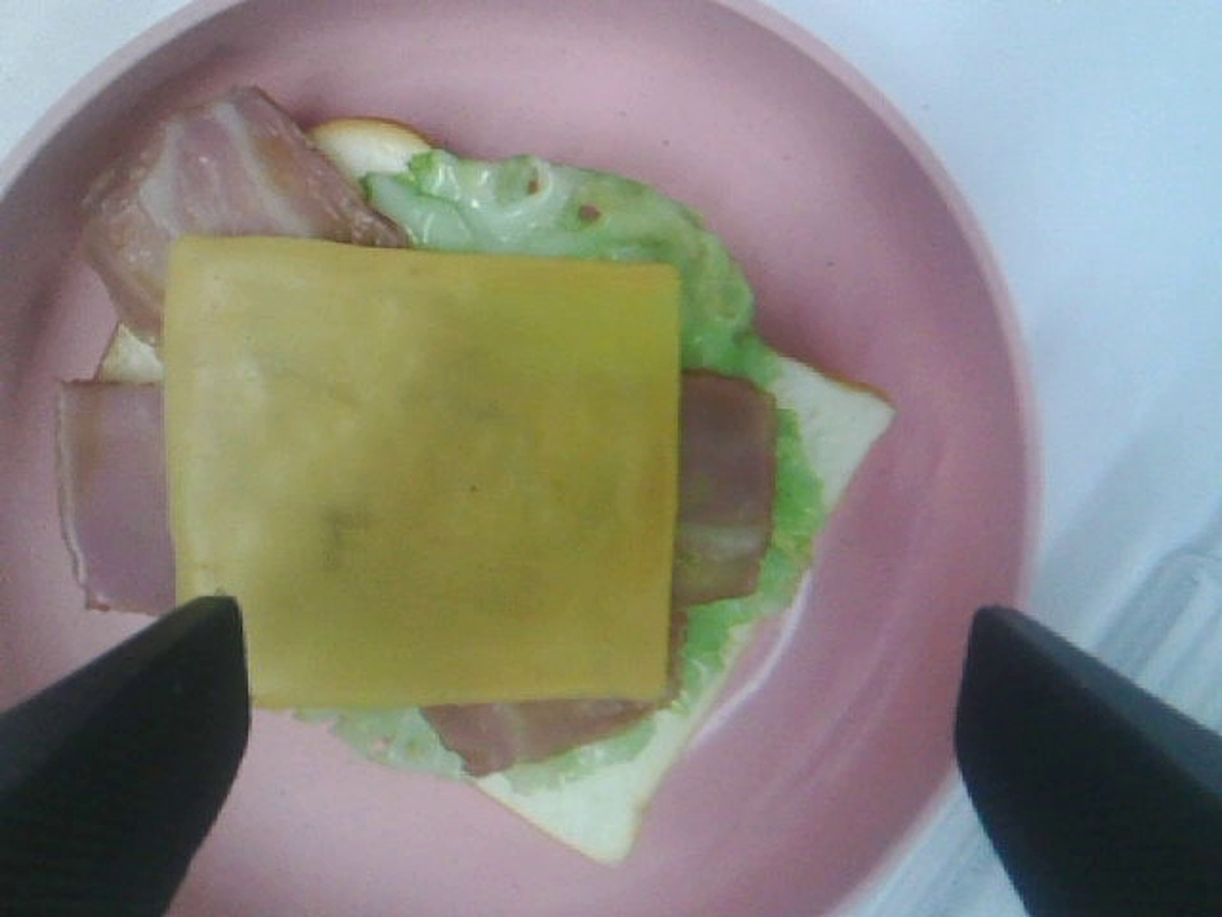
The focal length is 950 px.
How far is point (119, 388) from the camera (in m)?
0.157
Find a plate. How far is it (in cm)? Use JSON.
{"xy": [715, 104], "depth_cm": 18.8}
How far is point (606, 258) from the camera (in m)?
0.171
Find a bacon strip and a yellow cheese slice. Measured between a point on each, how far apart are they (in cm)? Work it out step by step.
Bacon strip: pixel (226, 167), depth ≈ 15.8 cm
Yellow cheese slice: pixel (422, 444), depth ≈ 15.8 cm
Gap in the image plane ≈ 5.6 cm
Depth gap = 15.8 − 15.8 = 0.0 cm
Distance = √(gap in the image plane² + depth gap²) = √(5.6² + 0.0²) = 5.6 cm
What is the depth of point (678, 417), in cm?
17.2
